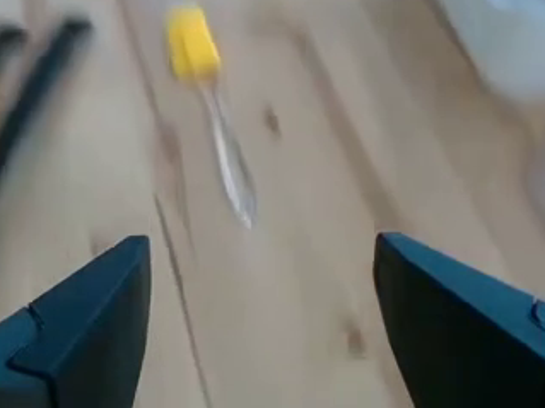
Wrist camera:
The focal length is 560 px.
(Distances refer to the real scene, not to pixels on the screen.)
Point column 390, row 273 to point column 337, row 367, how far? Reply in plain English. As the crow flies, point column 390, row 273 to point column 337, row 367 is 202mm.
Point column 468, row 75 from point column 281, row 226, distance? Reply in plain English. As the crow flies, point column 468, row 75 to point column 281, row 226 is 164mm.
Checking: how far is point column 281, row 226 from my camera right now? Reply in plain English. The estimated depth of point column 281, row 226 from the camera is 327mm.
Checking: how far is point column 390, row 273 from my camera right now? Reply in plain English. The range from the camera to point column 390, row 273 is 105mm.
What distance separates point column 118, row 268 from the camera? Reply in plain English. The distance between the lens and point column 118, row 268 is 88mm.
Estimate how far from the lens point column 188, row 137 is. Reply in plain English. The z-distance from the camera to point column 188, row 137 is 352mm.
